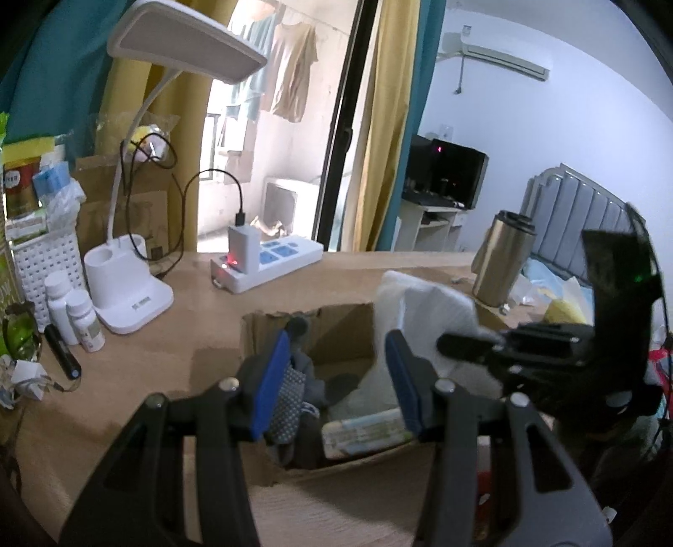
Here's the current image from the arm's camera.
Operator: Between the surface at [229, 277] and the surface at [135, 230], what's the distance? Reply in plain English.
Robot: About 16.7 cm.
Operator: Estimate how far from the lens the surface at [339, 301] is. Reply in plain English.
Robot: 36.1 cm, roughly.
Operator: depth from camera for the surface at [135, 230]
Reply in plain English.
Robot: Depth: 28.9 cm.
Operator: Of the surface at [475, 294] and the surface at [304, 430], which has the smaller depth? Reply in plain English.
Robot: The nearer one is the surface at [304, 430].
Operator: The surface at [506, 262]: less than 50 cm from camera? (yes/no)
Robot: Yes.
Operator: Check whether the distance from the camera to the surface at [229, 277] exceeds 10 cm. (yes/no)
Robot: Yes.
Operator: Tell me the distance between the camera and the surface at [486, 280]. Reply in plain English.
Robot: About 40.3 cm.
